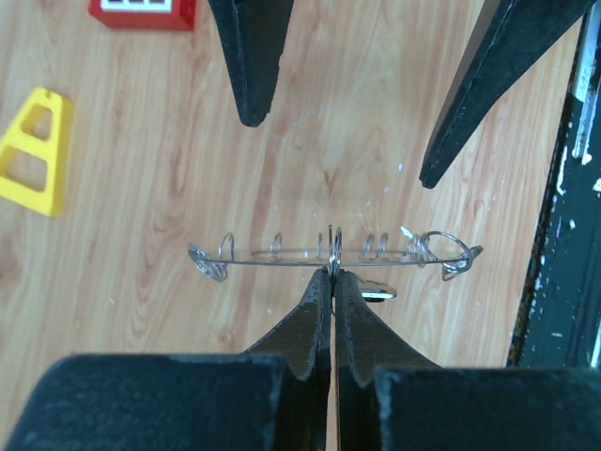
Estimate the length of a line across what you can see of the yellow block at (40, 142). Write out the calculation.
Actual size ≈ 12.3 cm
Edges: (15, 201), (61, 96)
Size in the image = √((61 - 15)² + (201 - 96)²) = 115 px
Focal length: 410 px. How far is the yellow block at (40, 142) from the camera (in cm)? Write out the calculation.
Depth = focal length × actual size / size in the image = 410 × 12.3 / 115 = 43.9 cm
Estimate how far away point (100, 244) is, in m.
0.435
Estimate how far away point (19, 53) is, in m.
0.445
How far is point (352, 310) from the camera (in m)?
0.102
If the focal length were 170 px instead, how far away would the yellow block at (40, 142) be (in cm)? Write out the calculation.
Depth = focal length × actual size / size in the image = 170 × 12.3 / 115 = 18.2 cm
